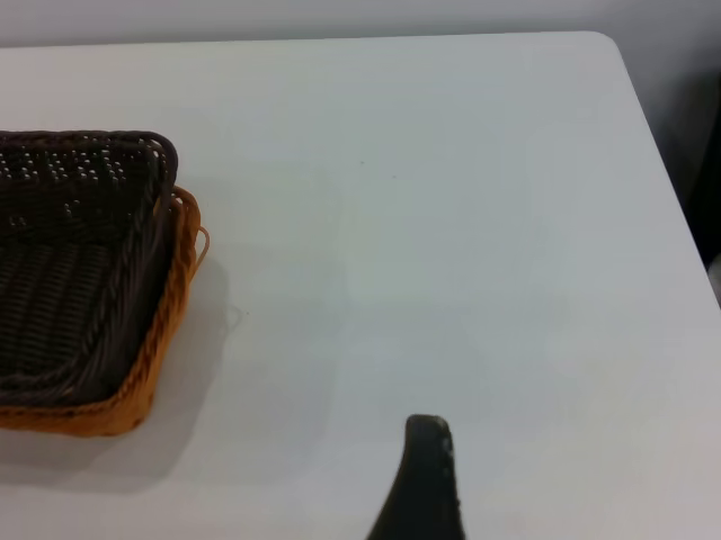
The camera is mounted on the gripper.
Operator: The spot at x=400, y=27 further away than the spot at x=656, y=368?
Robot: yes
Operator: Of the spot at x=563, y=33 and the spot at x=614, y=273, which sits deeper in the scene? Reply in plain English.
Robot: Between the spot at x=563, y=33 and the spot at x=614, y=273, the object deeper in the scene is the spot at x=563, y=33.
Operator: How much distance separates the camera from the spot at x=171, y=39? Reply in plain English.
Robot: From the lens, the spot at x=171, y=39 is about 32.4 inches away.
